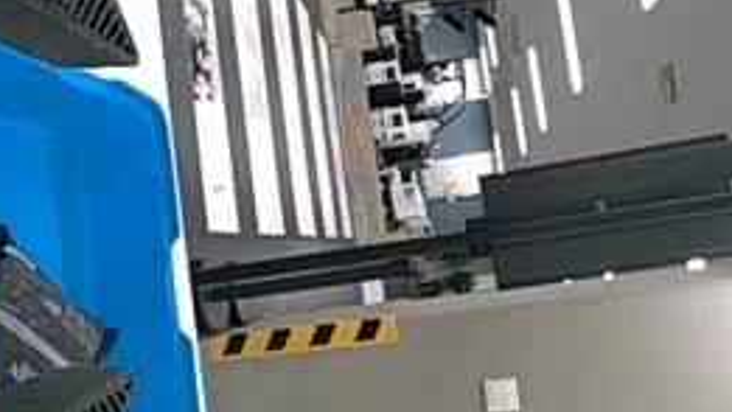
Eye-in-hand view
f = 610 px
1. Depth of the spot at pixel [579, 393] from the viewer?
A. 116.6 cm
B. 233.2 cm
B.
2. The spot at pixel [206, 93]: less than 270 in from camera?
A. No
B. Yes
B.
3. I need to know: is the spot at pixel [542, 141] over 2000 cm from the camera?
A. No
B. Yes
A.
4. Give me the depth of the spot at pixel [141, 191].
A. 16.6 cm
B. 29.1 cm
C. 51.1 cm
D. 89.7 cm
C.
